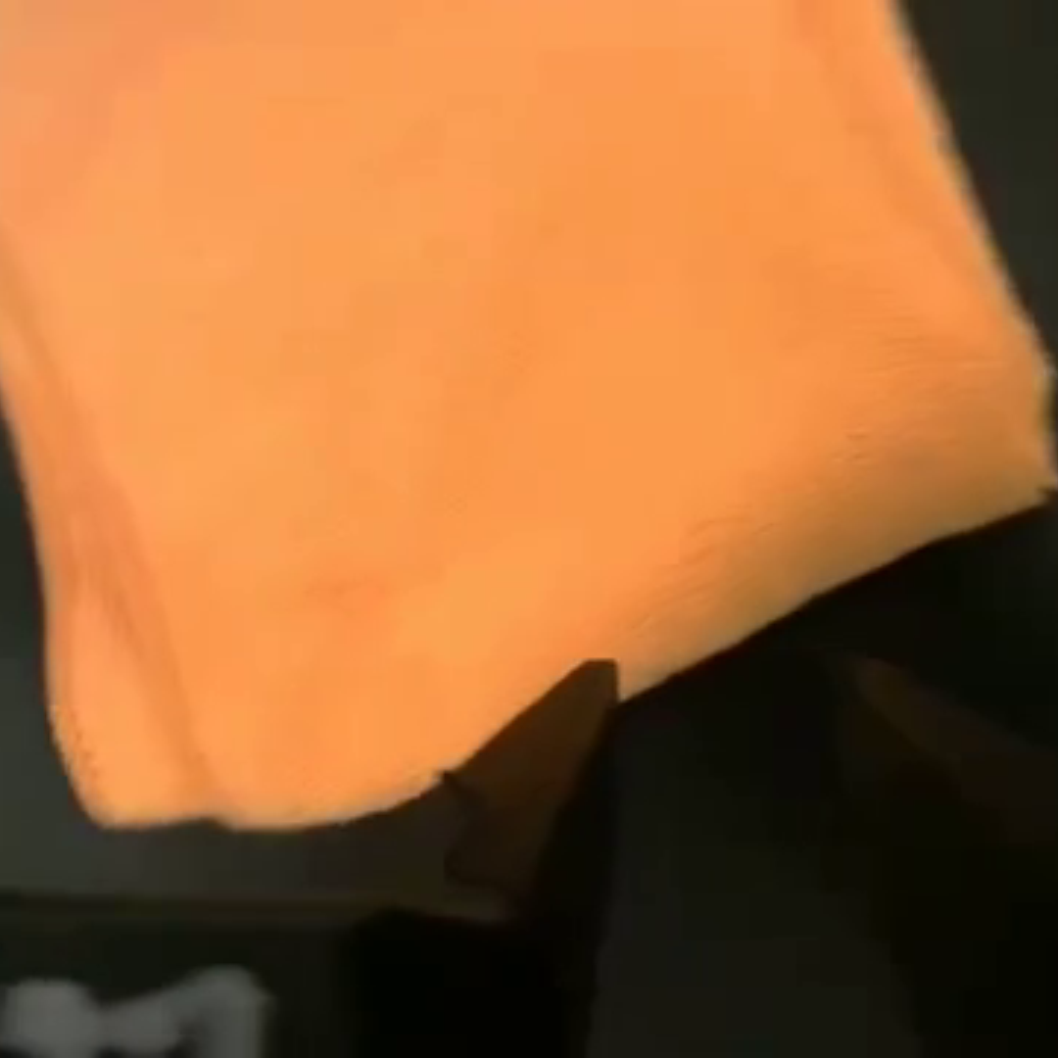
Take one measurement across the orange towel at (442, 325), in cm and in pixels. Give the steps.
True size ≈ 17.4 cm
Endpoints: (12, 434), (967, 194)
Apparent size = √((967 - 12)² + (434 - 194)²) = 985 px
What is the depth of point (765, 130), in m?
0.148
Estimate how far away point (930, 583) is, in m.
0.142
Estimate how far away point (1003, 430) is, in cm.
13.7
